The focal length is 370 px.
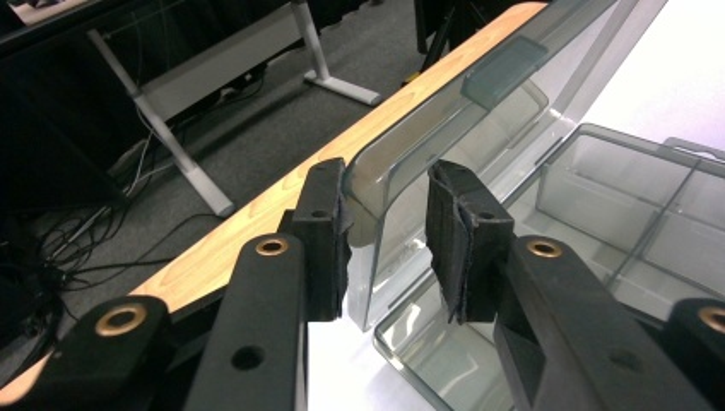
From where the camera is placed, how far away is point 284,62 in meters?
2.12

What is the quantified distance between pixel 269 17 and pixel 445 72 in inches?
54.08

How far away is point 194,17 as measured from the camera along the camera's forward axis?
148.9 centimetres

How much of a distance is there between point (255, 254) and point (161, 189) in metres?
1.67

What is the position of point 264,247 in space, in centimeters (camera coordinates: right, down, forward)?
(-2.0, 0.9, 7.7)

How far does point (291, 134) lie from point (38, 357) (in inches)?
44.02

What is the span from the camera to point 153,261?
126.3 cm

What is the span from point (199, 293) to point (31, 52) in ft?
2.36

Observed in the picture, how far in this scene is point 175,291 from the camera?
0.990 ft

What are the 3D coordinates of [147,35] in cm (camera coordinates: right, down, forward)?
(-79.6, -63.3, 136.8)

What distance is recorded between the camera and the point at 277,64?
2.12 metres

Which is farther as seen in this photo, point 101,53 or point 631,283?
point 101,53

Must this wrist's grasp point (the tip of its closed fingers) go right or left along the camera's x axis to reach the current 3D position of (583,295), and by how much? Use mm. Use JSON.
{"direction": "right", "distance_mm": 28}

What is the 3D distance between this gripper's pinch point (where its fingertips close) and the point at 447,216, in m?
0.02

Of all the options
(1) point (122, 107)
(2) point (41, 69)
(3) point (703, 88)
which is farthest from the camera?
(1) point (122, 107)

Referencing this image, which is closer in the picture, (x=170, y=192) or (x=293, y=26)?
(x=170, y=192)

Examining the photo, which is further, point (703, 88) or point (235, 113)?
point (235, 113)

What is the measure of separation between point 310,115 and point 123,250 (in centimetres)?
91.4

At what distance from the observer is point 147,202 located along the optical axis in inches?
58.69

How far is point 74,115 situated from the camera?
4.705 feet

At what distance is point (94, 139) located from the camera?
1.53m

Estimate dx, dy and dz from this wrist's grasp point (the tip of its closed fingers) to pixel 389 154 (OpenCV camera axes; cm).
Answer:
(-0.2, -1.6, -0.5)

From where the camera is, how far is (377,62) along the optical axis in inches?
74.39

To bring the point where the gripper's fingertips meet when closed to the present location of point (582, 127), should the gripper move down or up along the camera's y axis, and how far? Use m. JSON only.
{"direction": "up", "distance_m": 0.052}

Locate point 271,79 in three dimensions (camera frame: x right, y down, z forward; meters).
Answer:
(-0.493, -0.681, 2.003)

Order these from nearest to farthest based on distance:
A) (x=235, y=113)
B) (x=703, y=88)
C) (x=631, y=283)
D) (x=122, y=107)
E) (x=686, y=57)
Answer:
(x=631, y=283), (x=703, y=88), (x=686, y=57), (x=122, y=107), (x=235, y=113)

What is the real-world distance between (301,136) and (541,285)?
1.57 m
